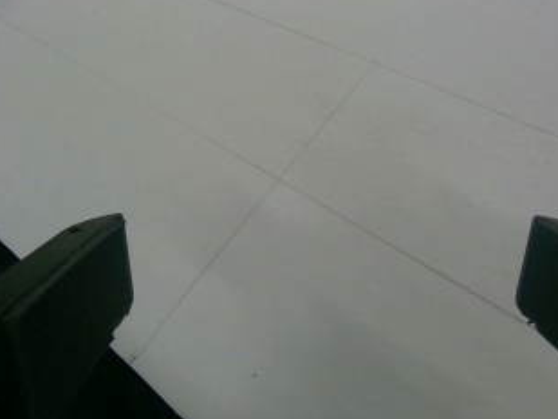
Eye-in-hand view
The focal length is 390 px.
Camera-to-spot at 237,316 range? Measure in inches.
~6.9 in

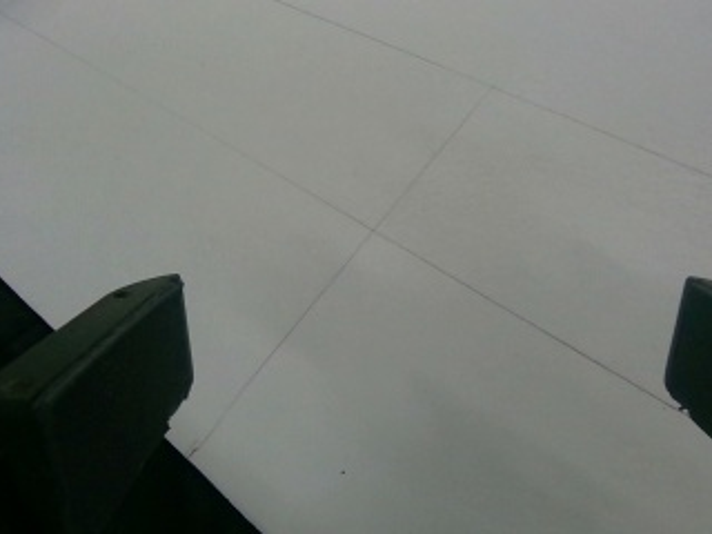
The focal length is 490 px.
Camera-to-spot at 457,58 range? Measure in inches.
~9.3 in

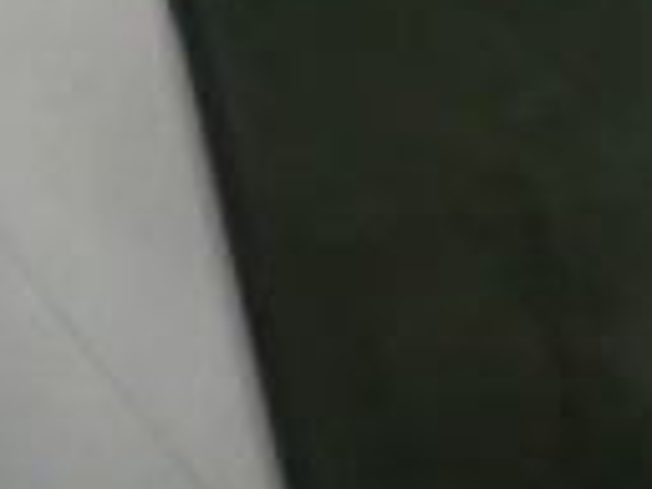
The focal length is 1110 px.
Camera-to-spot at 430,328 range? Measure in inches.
~6.1 in

